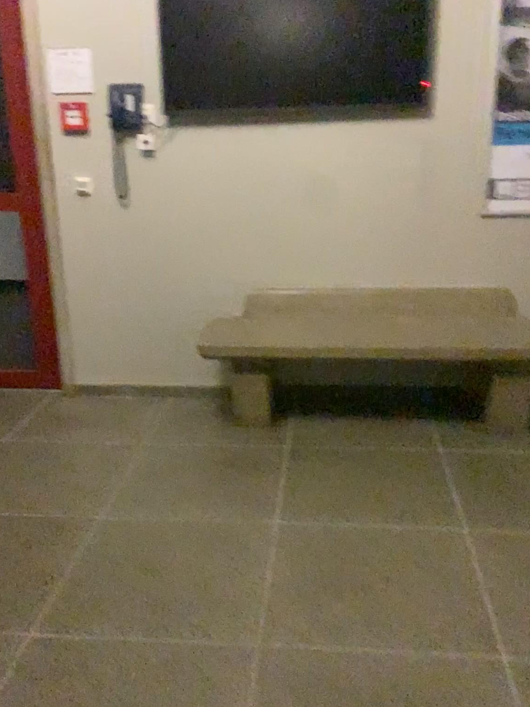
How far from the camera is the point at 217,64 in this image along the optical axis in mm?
3493

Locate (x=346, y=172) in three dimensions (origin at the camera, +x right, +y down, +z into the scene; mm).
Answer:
(405, -896, 3663)

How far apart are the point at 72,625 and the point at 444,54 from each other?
9.53 ft

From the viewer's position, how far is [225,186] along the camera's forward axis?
12.3 ft

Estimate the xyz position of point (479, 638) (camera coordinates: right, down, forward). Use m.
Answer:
(0.62, 0.82, 2.14)

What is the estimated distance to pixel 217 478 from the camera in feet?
10.2

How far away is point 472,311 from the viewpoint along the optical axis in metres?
3.65

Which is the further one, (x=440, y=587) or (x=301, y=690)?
(x=440, y=587)

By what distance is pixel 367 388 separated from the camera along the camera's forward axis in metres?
3.82

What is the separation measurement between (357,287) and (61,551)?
2.00 metres

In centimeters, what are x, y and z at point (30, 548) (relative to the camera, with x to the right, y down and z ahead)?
(-84, 70, 262)

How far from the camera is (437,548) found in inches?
102

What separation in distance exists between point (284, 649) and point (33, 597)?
84cm

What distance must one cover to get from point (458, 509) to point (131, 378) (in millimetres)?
2005

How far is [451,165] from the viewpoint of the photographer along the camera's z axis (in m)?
3.60

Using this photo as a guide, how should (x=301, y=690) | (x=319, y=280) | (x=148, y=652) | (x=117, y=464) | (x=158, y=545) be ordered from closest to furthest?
(x=301, y=690) < (x=148, y=652) < (x=158, y=545) < (x=117, y=464) < (x=319, y=280)

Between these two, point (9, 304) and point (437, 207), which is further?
point (9, 304)

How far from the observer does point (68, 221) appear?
152 inches

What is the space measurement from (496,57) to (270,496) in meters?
2.24

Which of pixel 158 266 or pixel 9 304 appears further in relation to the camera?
pixel 9 304

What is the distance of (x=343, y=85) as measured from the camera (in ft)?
11.3

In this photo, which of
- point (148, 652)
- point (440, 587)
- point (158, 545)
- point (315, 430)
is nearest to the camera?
point (148, 652)

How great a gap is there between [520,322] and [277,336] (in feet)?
3.92
